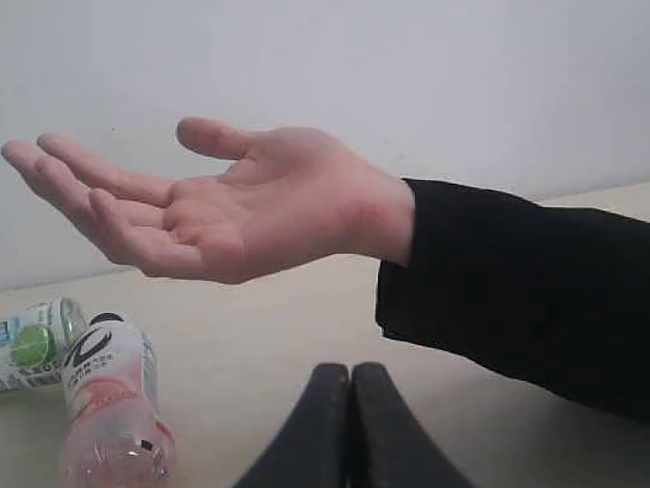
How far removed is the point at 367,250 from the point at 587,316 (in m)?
0.104

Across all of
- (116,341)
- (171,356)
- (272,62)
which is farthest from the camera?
(272,62)

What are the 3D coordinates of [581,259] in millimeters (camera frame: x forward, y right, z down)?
(274, 117, 7)

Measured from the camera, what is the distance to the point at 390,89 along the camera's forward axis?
615mm

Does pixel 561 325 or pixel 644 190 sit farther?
pixel 644 190

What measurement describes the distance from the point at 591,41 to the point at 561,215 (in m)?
0.394

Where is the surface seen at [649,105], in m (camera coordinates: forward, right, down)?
(0.642, 0.347, -0.148)

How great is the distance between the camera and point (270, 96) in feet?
2.010

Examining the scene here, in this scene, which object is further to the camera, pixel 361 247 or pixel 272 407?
pixel 272 407

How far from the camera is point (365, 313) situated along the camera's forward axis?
0.544 m

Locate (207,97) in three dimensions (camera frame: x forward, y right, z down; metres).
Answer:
(0.611, -0.117, -0.146)

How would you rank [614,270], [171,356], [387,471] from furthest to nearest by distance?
[171,356] → [614,270] → [387,471]

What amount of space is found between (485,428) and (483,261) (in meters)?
0.171

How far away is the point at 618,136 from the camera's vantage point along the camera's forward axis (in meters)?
0.661

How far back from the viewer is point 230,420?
1.463ft

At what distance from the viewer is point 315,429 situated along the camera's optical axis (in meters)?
0.090

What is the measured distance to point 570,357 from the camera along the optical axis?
0.915 ft

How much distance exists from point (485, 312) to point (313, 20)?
15.41 inches

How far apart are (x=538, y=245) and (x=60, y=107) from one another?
0.509 metres

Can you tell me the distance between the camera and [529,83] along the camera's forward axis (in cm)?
62.0

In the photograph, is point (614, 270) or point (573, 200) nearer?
point (614, 270)

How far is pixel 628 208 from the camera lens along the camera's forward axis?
64.3 centimetres

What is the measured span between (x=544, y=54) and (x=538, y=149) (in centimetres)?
10.6
